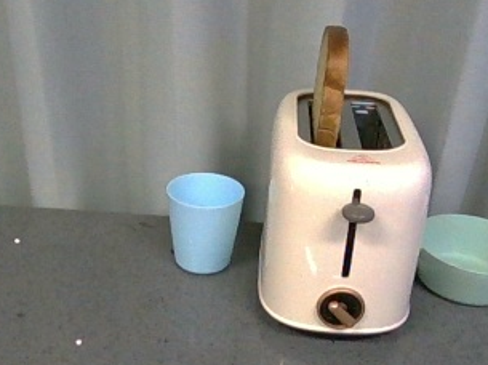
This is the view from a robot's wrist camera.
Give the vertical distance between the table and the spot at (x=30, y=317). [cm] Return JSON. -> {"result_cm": 0.0}
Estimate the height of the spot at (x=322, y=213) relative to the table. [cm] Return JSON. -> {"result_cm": 12.7}
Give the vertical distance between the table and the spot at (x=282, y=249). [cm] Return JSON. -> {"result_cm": 8.5}
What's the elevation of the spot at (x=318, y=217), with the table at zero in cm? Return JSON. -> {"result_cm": 12.3}
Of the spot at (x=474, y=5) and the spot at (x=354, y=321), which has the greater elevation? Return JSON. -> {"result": "spot at (x=474, y=5)"}
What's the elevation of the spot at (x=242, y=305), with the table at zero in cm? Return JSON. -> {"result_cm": 0.0}
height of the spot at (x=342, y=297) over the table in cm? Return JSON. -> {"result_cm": 5.5}
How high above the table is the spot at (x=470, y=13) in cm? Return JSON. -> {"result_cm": 24.7}
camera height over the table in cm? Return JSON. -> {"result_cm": 34.8}
